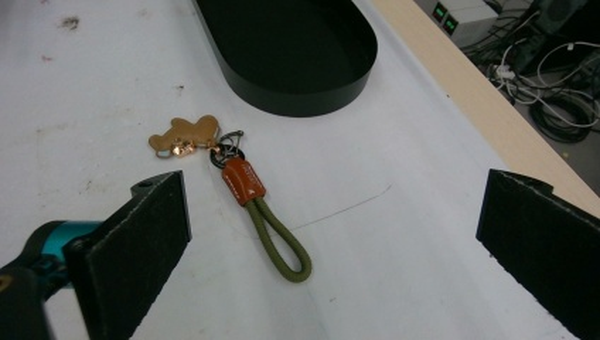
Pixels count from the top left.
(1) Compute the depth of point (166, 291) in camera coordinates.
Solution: around 19.7 cm
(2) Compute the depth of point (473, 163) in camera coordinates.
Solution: around 26.3 cm
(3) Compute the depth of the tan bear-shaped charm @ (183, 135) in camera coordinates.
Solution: around 25.4 cm
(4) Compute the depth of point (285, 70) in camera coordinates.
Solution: around 30.6 cm
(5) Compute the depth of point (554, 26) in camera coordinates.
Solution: around 111.4 cm
